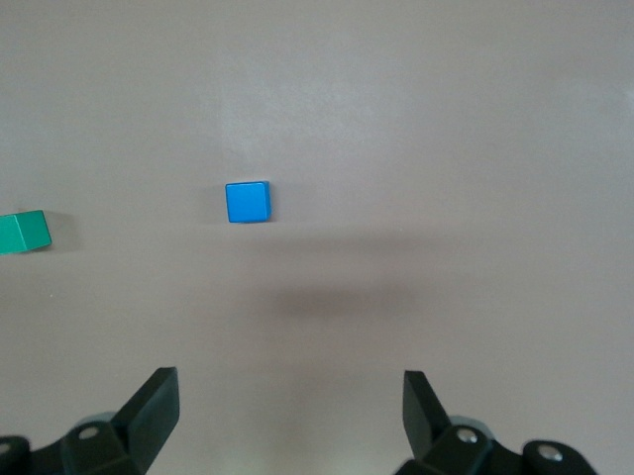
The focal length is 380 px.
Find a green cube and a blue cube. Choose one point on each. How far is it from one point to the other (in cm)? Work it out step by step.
Green cube: pixel (25, 233), depth: about 49.8 cm
Blue cube: pixel (246, 203), depth: about 48.5 cm
Gap across the image: about 29.6 cm
Depth gap = 49.8 - 48.5 = 1.3 cm
Distance = sqrt(gap across the image^2 + depth gap^2) = sqrt(29.6^2 + 1.3^2) = 29.6 cm
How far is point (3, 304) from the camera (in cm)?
56.1
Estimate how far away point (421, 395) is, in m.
0.127
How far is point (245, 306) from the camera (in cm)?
56.1
